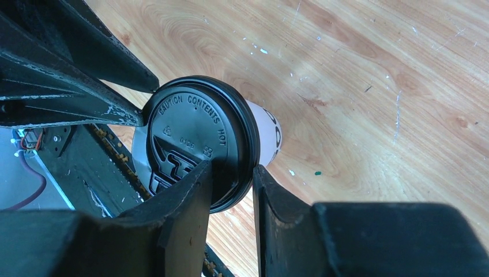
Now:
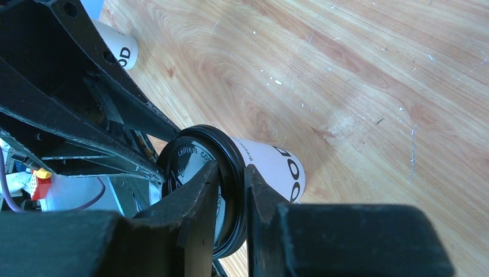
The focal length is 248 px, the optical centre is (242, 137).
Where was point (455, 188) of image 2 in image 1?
[431, 144]
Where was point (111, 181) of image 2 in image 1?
[50, 171]
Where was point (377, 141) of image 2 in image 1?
[366, 107]
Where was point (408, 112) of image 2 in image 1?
[394, 80]
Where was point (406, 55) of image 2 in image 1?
[393, 27]
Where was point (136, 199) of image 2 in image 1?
[90, 188]
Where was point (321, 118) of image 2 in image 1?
[311, 87]
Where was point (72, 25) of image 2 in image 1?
moved
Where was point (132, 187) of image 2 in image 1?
[82, 175]
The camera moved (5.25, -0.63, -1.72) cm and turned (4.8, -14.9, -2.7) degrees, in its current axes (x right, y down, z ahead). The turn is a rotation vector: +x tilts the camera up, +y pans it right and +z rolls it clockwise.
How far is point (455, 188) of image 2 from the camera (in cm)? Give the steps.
Match in image 1: (431, 144)
Lens distortion: small
Without the rotation = (431, 144) rotated by (-4.8, 14.9, 2.7) degrees = (563, 184)
Shift in x = 563 - 455 = 108 px
Pixels from centre = 563 - 242 = 321 px
Depth = (focal length * move right - pixels from centre * move ahead) / shift = (248 * 5.25 - 321 * (-1.72)) / 108 = (1302 - (-552.12)) / 108 = 1854.12 / 108 = 17.2 cm
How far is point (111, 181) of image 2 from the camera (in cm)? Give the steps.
Match in image 1: (50, 171)
Lens distortion: small
Without the rotation = (50, 171) rotated by (-4.8, 14.9, 2.7) degrees = (134, 180)
Shift in x = 134 - 111 = 23 px
Pixels from centre = 134 - 242 = -108 px
Depth = (focal length * move right - pixels from centre * move ahead) / shift = (248 * 5.25 - (-108) * (-1.72)) / 23 = (1302 - 185.76) / 23 = 1116.24 / 23 = 48.5 cm
